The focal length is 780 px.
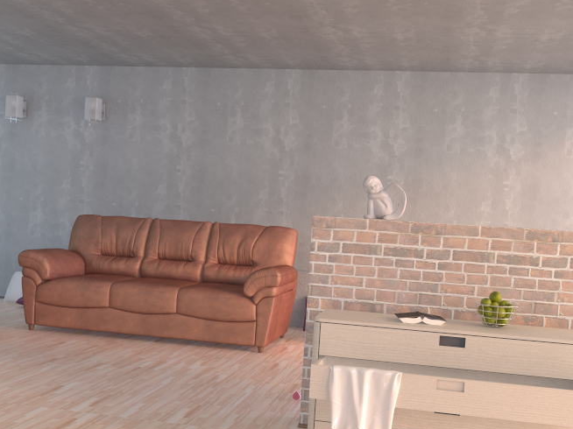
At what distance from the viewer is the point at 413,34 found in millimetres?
5958

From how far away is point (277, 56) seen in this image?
23.1 ft

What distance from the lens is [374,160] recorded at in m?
7.43

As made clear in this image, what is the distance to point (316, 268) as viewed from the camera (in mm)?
3826

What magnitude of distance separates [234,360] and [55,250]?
2.05 m

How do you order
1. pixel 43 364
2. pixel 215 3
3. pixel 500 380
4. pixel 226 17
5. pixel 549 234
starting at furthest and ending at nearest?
1. pixel 226 17
2. pixel 215 3
3. pixel 43 364
4. pixel 549 234
5. pixel 500 380

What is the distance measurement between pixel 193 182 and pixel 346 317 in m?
4.55

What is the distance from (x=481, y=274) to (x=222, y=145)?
14.6 feet

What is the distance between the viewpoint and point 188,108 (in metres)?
7.79

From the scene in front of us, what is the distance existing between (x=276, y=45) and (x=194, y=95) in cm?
149

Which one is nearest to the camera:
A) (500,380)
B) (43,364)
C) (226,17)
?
(500,380)

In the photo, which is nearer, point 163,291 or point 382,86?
point 163,291

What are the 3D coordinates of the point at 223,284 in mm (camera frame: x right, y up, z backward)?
(-514, -578, -6332)

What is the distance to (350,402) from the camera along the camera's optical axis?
10.2ft

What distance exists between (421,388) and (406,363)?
24cm

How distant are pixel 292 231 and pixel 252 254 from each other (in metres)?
0.40

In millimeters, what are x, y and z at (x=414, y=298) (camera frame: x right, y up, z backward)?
(616, -407, -3733)

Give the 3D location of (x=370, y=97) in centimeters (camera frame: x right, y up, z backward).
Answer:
(79, 110, -744)

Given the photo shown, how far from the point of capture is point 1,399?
13.1 feet

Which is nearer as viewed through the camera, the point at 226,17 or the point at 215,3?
the point at 215,3

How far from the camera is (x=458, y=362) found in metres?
3.24

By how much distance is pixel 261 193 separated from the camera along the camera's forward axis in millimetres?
7634

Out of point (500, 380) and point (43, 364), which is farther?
point (43, 364)
